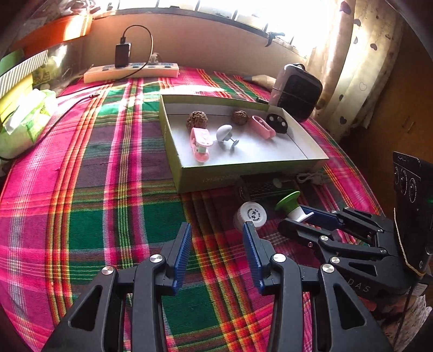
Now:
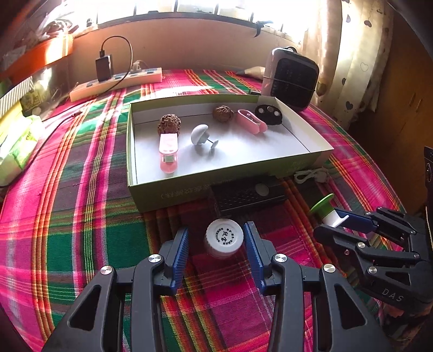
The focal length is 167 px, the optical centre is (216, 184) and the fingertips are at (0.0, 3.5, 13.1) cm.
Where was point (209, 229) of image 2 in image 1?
[242, 208]
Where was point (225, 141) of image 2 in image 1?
[242, 141]
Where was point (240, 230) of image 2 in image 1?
[264, 211]
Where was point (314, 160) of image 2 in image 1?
[312, 166]
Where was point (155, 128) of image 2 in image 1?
[184, 121]
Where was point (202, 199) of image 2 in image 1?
[228, 187]
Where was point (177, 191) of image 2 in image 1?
[215, 177]
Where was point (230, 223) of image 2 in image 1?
[256, 205]
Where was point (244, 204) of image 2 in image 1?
[266, 192]
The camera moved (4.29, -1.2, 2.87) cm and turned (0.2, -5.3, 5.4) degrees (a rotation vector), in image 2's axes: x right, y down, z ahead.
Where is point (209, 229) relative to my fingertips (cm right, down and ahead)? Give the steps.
In image 1: (242, 208)
Lens distortion: small
With the camera's turn undone = (242, 208) rotated by (-0.2, 5.3, -5.4) degrees = (260, 206)
Parallax in x = 260 - 209 = 51 px
Pixels from centre = 260 - 216 = 44 px
Depth = (focal length * move right - pixels from centre * move ahead) / parallax = (167 * 4.29 - 44 * 2.87) / 51 = (716.43 - 126.28) / 51 = 590.15 / 51 = 11.6 cm
Right of the camera = (x - centre x) * depth / focal length = (209 - 216) * 11.6 / 167 = -0.5 cm
Down from the camera = (y - centre y) * depth / focal length = (229 - 184) * 11.6 / 167 = 3.1 cm
Offset = (right, down, depth) - fingertips = (-0.5, 3.1, 11.6) - (0.0, 3.5, 13.1) = (-0.5, -0.4, -1.5) cm
Between the fingers? yes
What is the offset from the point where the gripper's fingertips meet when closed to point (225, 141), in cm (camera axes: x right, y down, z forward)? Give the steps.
In image 1: (242, 141)
Lens distortion: small
With the camera's turn undone = (242, 141) rotated by (-0.2, 5.3, -5.4) degrees = (254, 138)
Parallax in x = 254 - 225 = 29 px
Pixels from centre = 254 - 216 = 38 px
Depth = (focal length * move right - pixels from centre * move ahead) / parallax = (167 * 4.29 - 38 * 2.87) / 29 = (716.43 - 109.06) / 29 = 607.37 / 29 = 20.9 cm
Right of the camera = (x - centre x) * depth / focal length = (225 - 216) * 20.9 / 167 = 1.1 cm
Down from the camera = (y - centre y) * depth / focal length = (141 - 184) * 20.9 / 167 = -5.4 cm
Offset = (right, down, depth) - fingertips = (1.1, -5.4, 20.9) - (0.0, 3.5, 13.1) = (1.1, -8.9, 7.8) cm
Between the fingers? no
